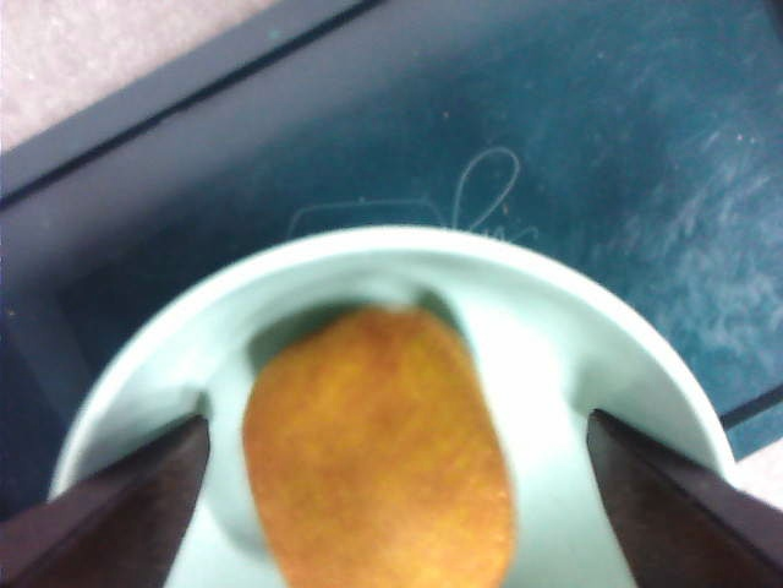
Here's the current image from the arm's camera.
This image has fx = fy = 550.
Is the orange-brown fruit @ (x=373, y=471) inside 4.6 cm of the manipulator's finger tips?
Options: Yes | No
Yes
